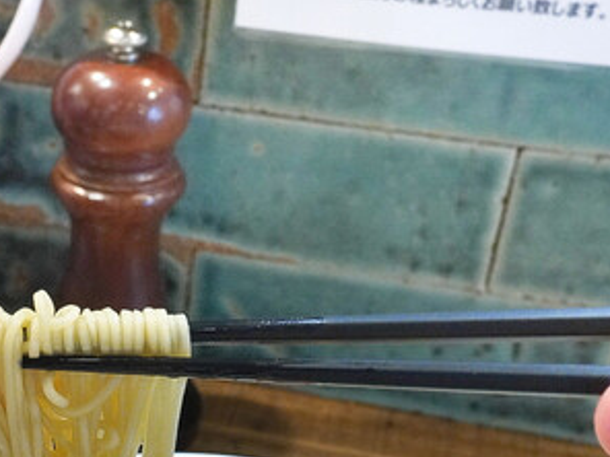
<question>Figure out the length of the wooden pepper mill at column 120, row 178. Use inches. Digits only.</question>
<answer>5.7</answer>
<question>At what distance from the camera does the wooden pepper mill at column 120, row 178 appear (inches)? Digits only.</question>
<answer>24.1</answer>
